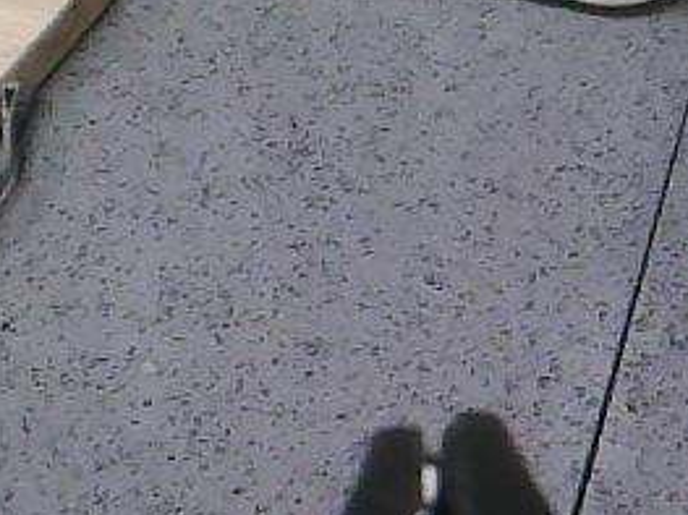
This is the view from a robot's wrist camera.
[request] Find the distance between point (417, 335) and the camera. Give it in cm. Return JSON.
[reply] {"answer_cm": 35.4}
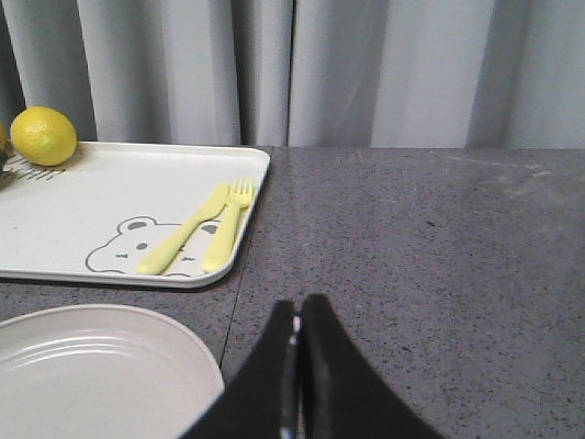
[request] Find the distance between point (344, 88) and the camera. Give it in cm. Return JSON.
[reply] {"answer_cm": 67.7}
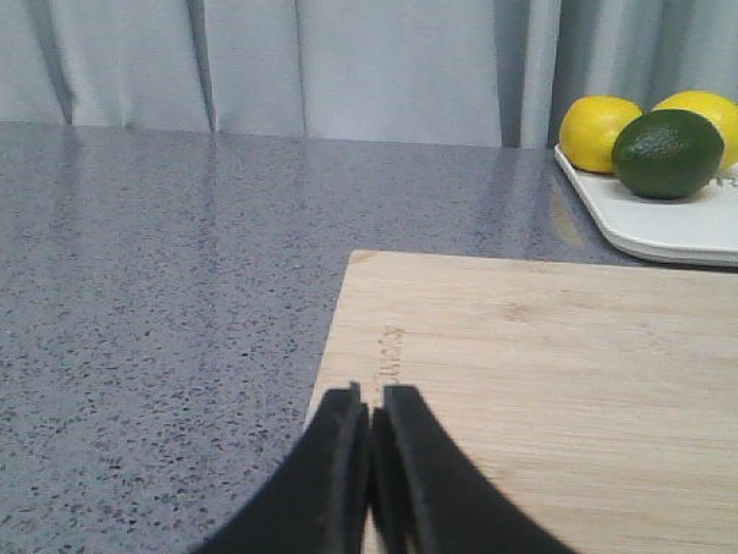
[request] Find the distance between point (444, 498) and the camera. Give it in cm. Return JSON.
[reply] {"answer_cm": 8.2}
